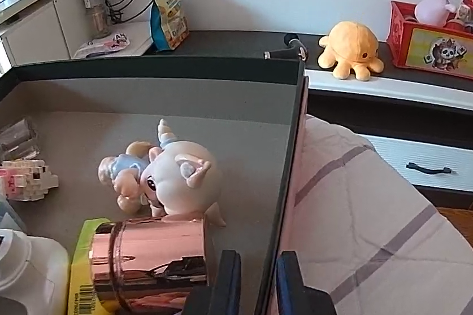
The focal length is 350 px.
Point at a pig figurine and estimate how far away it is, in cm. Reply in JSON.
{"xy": [182, 178], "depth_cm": 16.1}
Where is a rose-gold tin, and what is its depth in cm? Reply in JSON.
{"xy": [147, 264], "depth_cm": 13.9}
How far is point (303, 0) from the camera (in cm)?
109.3
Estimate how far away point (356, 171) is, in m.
0.230
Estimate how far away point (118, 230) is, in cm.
14.8
